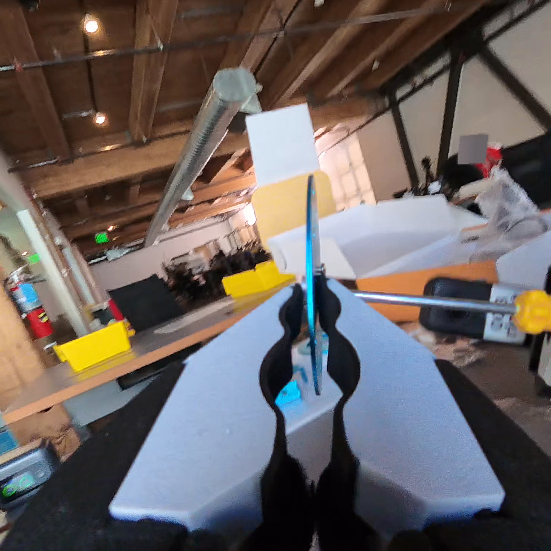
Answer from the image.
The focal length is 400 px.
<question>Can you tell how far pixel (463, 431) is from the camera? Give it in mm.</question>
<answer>71mm</answer>
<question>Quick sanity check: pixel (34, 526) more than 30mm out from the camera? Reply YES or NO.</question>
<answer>YES</answer>
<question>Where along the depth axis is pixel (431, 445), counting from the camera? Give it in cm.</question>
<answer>6.8cm</answer>
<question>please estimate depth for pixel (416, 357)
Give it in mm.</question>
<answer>92mm</answer>
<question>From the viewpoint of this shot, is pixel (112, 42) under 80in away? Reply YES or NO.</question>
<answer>NO</answer>
